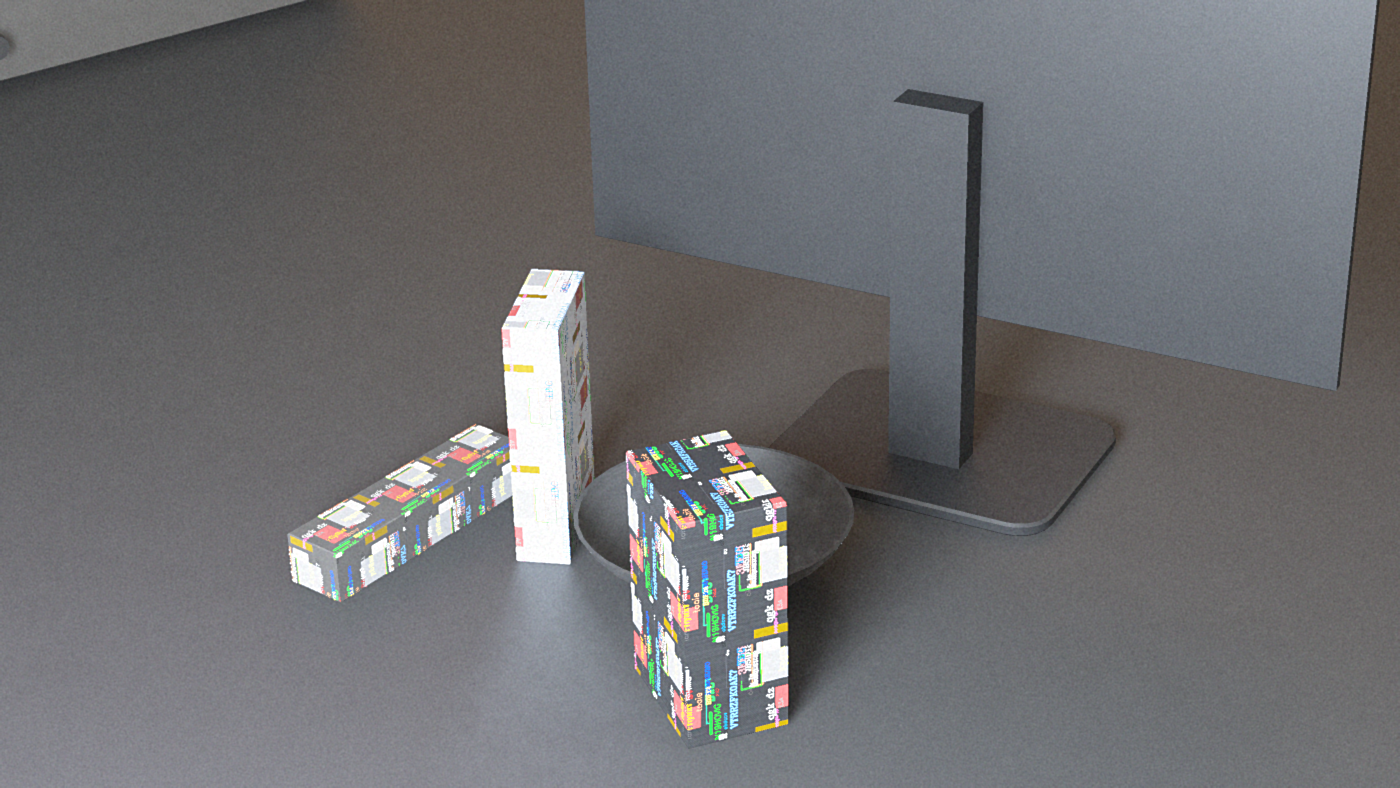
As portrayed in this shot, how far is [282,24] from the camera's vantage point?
2728mm

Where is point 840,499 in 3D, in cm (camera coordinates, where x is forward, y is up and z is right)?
(178.2, -7.1, 9.5)

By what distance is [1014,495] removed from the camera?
1.832 metres

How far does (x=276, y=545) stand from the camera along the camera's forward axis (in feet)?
5.956

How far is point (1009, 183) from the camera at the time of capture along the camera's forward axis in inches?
69.94

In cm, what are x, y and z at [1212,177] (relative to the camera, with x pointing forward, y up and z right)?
(170.2, 14.0, 33.1)

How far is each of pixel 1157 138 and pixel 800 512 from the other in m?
0.350

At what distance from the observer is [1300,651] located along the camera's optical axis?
167.3 centimetres

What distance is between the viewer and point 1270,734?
159.5cm

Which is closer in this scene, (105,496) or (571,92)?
(105,496)

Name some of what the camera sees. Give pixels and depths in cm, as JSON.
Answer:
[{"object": "box", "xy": [402, 514], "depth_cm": 177.4}]

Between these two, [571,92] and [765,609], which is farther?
[571,92]

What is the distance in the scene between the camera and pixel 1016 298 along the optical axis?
1813mm

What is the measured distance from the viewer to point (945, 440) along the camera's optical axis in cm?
186.1

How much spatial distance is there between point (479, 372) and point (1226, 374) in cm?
57.2

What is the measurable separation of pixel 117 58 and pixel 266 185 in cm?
38.2

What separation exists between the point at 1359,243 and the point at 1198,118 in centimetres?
56.6

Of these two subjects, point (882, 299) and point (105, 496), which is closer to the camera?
point (105, 496)
